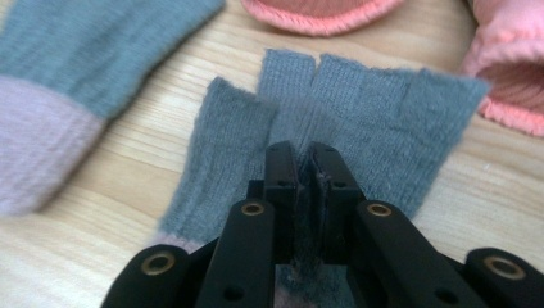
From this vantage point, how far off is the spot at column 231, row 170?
9.7cm

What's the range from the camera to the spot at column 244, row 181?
9.7cm

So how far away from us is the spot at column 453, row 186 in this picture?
12.1cm

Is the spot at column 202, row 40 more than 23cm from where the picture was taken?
nope

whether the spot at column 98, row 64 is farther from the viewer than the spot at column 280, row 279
yep

